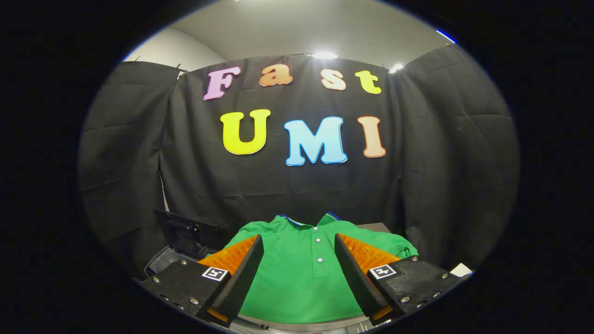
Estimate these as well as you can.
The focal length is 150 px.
Can you measure the point at (306,282) to the point at (382,123) in millimeters? -> 960 mm
Would you say the point at (311,204) sits under 500 mm away from the camera? Answer yes or no. -> No
Can you tell if the point at (384,194) is closer to the camera than the point at (322,236)? Answer yes or no. -> No
between the point at (382,123) and the point at (431,159) which is further from camera -> The point at (382,123)
What depth would a depth sensor at the camera report for the point at (279,186) in millimeters? -> 890 mm
Need depth of the point at (306,282) from the camera. (Unit: millimeters) -> 170 mm
